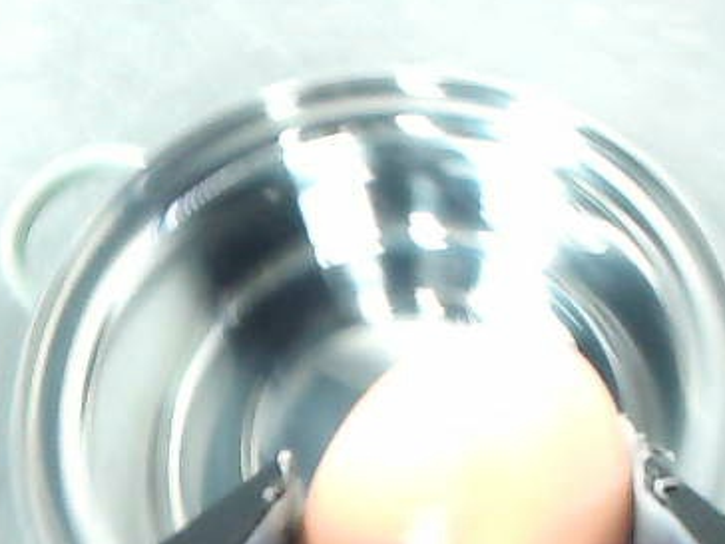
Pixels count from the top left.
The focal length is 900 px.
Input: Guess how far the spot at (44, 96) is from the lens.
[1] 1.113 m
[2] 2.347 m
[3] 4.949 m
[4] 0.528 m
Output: [4]
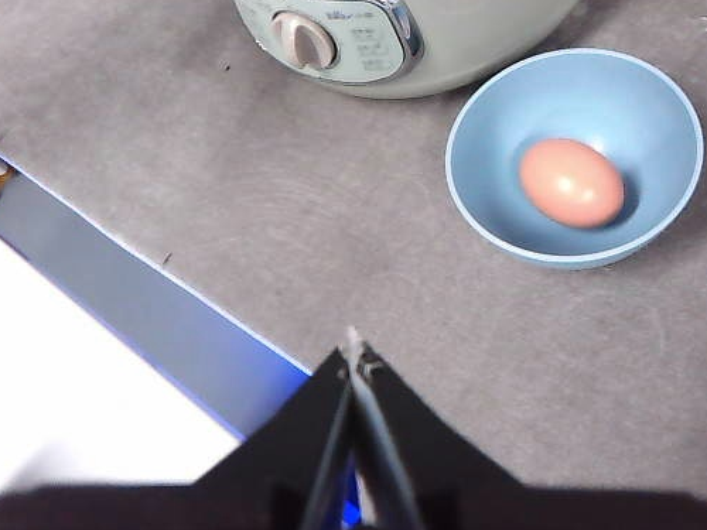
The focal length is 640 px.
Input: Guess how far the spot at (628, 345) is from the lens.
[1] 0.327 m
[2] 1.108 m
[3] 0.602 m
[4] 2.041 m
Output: [1]
